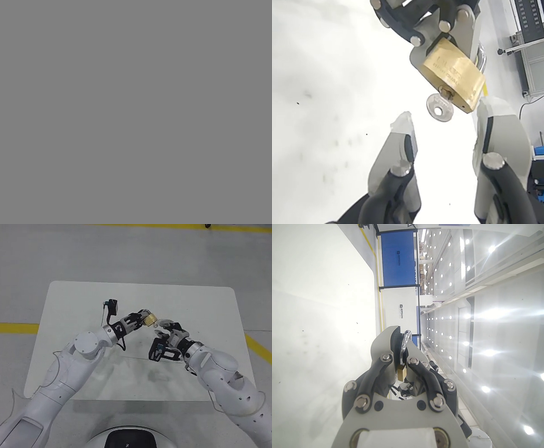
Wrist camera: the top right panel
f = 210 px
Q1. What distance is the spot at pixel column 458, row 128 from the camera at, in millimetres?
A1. Around 424 mm.

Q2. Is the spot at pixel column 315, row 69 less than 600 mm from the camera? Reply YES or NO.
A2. YES.

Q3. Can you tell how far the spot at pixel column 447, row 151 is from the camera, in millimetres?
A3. The depth is 389 mm.

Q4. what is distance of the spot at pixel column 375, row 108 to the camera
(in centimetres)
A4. 30.0 cm.

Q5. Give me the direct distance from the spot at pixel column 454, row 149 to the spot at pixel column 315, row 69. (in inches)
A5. Around 10.8 in, point to point.

